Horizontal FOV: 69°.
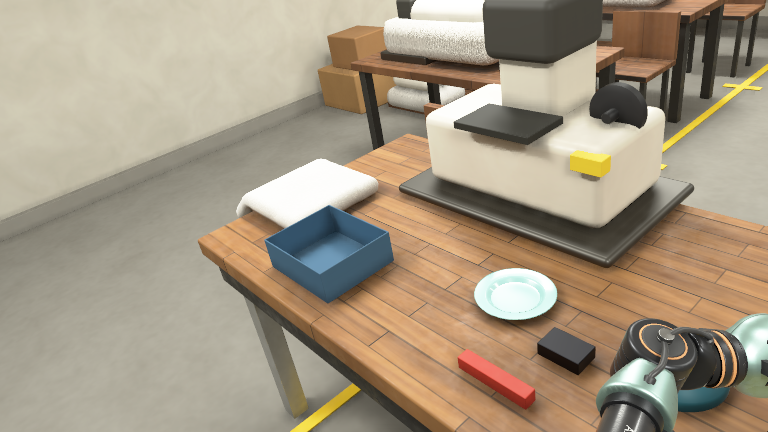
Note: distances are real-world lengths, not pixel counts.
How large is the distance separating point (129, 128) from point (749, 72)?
470.2 centimetres

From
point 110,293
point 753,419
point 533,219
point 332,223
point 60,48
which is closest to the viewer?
point 753,419

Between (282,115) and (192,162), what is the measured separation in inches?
36.08

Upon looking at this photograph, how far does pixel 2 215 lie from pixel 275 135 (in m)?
2.04

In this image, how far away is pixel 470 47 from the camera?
2.88 metres

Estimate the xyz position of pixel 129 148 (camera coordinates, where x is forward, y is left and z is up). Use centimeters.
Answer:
(424.2, 193.8, 51.4)

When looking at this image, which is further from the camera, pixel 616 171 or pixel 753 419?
pixel 616 171

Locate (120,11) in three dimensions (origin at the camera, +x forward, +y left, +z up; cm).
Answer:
(393.9, 186.3, 144.6)

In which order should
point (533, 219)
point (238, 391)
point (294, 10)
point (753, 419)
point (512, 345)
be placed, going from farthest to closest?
point (294, 10)
point (238, 391)
point (533, 219)
point (512, 345)
point (753, 419)

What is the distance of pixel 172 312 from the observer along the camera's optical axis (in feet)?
9.07

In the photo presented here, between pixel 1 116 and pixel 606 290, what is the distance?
3946 millimetres

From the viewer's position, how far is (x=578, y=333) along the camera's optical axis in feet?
3.69

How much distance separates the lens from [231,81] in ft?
15.18

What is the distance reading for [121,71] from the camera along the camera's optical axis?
13.299ft

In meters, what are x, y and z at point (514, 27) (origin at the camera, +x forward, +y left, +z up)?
(1.362, -0.319, 0.461)

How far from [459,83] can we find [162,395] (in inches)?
79.92

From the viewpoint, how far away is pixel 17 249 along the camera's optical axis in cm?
366.1

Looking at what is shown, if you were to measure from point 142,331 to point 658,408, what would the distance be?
2603 millimetres

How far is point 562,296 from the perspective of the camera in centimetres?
122.9

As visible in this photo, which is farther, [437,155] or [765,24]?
[765,24]

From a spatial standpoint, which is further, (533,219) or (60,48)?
(60,48)

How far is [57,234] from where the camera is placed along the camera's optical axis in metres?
3.76

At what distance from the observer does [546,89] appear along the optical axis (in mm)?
1412
